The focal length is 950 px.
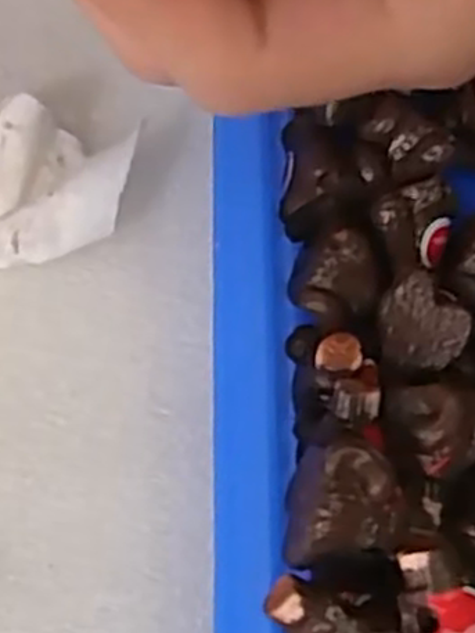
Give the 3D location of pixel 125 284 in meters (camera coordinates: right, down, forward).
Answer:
(-0.024, -0.007, 0.203)

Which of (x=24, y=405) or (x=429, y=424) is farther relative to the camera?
(x=24, y=405)

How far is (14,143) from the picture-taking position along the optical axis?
0.654 feet

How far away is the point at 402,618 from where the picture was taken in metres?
0.146

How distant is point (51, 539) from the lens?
7.17 inches

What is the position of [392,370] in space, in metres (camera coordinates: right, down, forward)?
(0.029, 0.010, 0.179)

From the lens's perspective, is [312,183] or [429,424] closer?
[429,424]

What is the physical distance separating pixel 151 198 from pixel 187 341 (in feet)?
0.112

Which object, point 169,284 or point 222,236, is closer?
point 222,236

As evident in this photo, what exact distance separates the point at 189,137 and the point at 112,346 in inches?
2.02

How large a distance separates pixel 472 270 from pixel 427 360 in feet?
0.074

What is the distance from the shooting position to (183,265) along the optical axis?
0.204m

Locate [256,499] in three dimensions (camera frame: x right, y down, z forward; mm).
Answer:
(3, 31, 161)

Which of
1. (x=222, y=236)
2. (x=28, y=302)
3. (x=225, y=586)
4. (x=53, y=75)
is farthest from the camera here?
(x=53, y=75)

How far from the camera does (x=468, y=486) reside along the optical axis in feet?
0.540

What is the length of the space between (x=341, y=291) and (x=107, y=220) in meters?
0.050

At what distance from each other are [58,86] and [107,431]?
0.084m

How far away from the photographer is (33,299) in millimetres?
200

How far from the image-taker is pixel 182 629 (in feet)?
0.580

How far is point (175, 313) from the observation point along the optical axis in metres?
0.200

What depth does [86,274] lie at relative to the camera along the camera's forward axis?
20.3cm

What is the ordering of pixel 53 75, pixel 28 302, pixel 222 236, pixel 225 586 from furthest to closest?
pixel 53 75 → pixel 28 302 → pixel 222 236 → pixel 225 586
